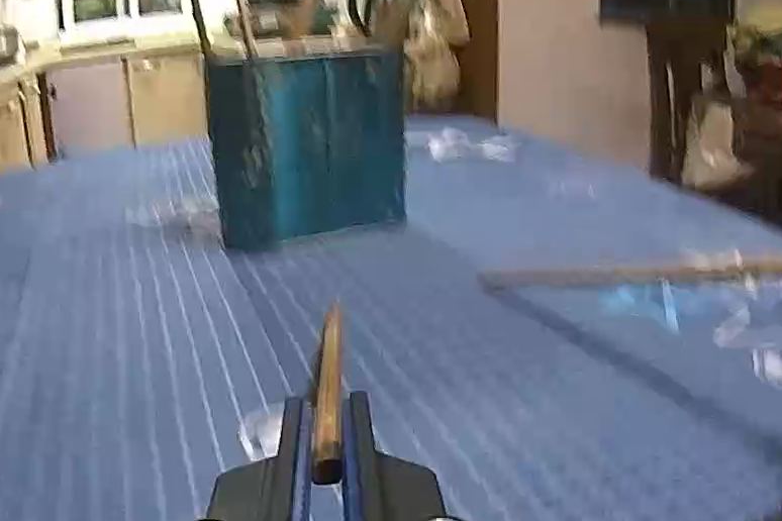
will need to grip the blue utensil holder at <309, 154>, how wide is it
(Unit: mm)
140 mm
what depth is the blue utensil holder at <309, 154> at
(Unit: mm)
425 mm
